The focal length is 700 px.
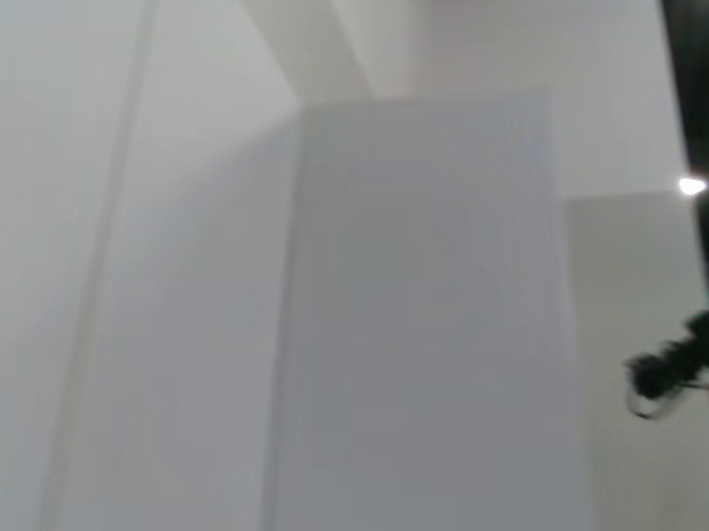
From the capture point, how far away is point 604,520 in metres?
1.61

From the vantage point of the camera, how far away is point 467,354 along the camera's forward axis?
0.93m

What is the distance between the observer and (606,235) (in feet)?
6.22

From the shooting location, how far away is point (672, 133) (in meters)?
2.01

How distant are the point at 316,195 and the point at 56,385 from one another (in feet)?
1.92

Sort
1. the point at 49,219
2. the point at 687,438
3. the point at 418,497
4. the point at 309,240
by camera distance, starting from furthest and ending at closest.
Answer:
the point at 687,438
the point at 309,240
the point at 418,497
the point at 49,219

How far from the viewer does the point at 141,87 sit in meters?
0.70

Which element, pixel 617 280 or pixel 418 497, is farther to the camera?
pixel 617 280

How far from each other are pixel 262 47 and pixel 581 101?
1.37 m

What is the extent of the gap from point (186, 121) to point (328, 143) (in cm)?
36.3

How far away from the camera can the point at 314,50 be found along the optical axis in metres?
1.36

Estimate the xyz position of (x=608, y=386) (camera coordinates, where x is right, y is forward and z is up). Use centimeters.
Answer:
(62.2, 173.1, -29.7)

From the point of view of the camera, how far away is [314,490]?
89.8 centimetres

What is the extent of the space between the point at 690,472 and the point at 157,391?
4.527 ft

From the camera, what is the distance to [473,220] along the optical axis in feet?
3.30

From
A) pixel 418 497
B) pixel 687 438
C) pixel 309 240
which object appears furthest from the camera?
pixel 687 438

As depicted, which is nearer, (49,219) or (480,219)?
(49,219)

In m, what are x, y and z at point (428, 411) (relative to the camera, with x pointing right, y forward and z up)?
(0.096, 0.908, -0.190)

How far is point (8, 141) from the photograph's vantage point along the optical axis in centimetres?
52.1

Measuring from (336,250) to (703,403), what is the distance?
1123 mm

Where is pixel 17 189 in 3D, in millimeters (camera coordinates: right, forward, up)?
(-254, 528, 58)

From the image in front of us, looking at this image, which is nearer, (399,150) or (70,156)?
(70,156)

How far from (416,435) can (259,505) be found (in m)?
0.22
